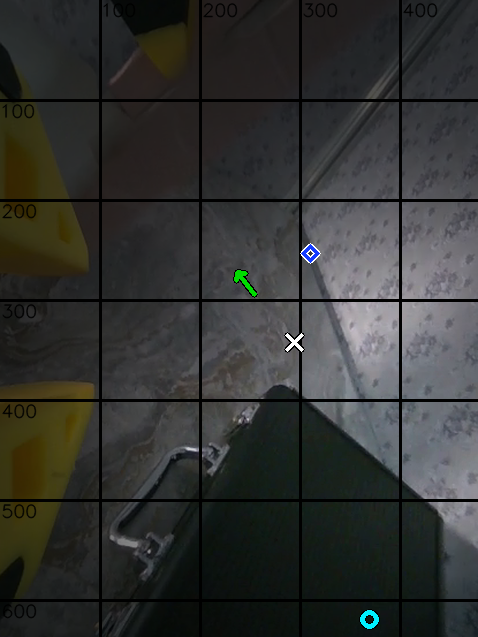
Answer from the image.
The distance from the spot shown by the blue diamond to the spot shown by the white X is 306 millimetres.
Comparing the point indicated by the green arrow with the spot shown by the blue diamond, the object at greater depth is the spot shown by the blue diamond.
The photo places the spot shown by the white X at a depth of 605 millimetres.
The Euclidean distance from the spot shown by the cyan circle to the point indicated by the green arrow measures 452 millimetres.
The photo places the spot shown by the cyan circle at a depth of 292 millimetres.
